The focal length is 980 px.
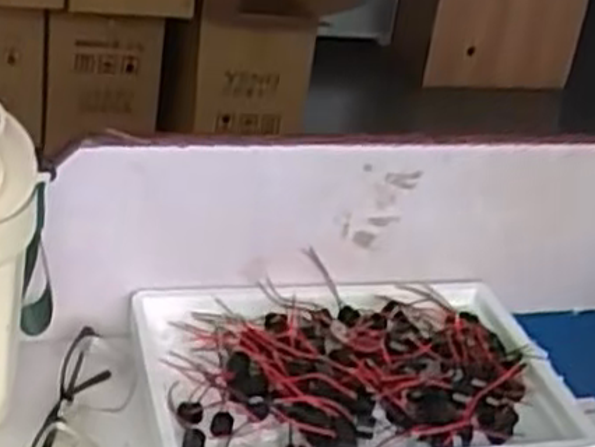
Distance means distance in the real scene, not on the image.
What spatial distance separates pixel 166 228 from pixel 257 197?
5.8 cm

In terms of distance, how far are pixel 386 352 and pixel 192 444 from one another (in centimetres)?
13.2

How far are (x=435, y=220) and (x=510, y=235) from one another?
6.2 cm

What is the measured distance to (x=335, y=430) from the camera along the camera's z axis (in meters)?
0.519

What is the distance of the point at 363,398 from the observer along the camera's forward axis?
0.537 m

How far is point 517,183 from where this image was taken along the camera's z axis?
0.643 metres

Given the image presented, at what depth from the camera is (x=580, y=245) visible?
688 mm

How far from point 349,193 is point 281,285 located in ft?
0.238

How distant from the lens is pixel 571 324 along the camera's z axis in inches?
28.00

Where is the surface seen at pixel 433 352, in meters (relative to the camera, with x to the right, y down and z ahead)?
(0.079, 0.076, 0.582)

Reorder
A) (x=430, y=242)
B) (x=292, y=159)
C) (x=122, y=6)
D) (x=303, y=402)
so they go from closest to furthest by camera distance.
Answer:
(x=303, y=402) → (x=292, y=159) → (x=430, y=242) → (x=122, y=6)

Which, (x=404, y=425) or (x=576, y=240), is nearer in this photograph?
(x=404, y=425)

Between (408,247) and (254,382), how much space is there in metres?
0.164

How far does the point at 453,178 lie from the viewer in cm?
62.2

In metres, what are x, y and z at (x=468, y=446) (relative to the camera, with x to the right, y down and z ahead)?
(0.091, 0.118, 0.530)

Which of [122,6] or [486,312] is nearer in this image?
[486,312]

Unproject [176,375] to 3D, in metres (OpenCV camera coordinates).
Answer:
(-0.067, 0.084, 0.547)

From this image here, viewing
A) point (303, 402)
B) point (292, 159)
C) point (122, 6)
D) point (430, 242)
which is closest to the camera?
point (303, 402)

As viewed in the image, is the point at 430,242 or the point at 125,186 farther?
the point at 430,242

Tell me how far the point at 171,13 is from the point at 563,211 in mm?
1829

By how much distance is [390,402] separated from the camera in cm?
54.0

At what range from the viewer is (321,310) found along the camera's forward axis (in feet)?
1.987

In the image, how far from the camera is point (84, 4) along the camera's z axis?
2255mm
